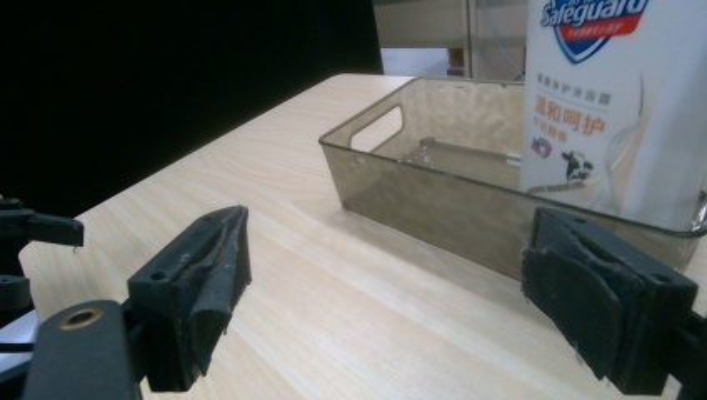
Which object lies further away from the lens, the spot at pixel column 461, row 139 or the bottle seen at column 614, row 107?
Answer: It's the spot at pixel column 461, row 139.
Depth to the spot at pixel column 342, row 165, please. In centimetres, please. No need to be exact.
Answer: Roughly 31cm from the viewpoint.
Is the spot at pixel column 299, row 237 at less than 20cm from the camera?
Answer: No.
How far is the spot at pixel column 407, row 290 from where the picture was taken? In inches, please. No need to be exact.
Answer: Close to 10in.
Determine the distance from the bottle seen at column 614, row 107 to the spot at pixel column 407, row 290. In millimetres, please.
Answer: Roughly 169mm.
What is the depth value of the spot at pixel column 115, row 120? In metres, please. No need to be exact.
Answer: About 1.12m.
